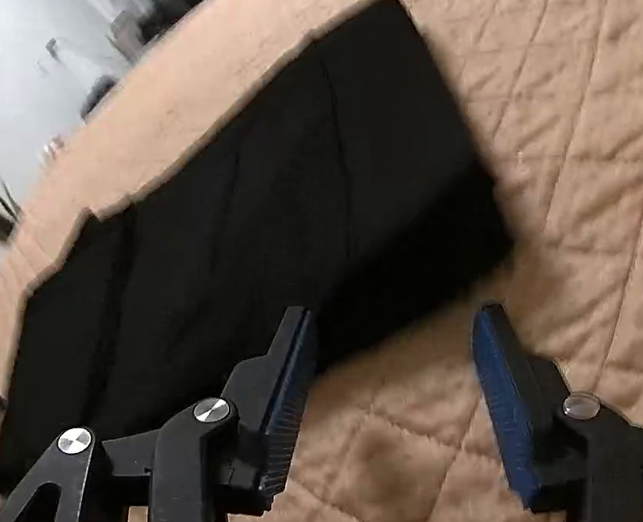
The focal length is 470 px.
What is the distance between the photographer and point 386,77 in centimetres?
17.6

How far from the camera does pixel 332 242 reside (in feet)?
0.484

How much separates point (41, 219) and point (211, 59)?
16.04 inches

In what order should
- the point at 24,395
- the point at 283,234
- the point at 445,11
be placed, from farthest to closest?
the point at 24,395 > the point at 445,11 > the point at 283,234

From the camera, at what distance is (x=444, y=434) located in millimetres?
113

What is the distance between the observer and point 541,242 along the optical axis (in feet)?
0.391

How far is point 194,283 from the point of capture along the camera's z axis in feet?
0.636

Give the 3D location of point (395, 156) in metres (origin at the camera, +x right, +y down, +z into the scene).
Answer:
(0.024, -0.034, 0.150)

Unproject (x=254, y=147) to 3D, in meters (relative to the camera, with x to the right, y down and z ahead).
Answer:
(-0.032, -0.053, 0.217)

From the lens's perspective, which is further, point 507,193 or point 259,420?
point 507,193

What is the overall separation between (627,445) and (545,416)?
0.016 m

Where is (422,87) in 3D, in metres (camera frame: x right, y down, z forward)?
(0.036, -0.062, 0.159)

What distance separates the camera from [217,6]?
2.059ft

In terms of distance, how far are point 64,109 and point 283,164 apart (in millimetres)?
2779

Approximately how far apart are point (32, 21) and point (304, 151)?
10.587 ft

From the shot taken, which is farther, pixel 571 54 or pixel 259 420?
pixel 571 54

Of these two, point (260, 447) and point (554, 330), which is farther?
point (554, 330)

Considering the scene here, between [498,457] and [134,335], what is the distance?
0.176 meters

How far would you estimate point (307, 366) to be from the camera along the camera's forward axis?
0.365 feet

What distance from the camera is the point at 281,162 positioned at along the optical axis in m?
0.190

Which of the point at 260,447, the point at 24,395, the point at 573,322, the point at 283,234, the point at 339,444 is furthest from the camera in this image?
the point at 24,395

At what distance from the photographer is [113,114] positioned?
0.659 m

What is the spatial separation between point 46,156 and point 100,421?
7.185 feet
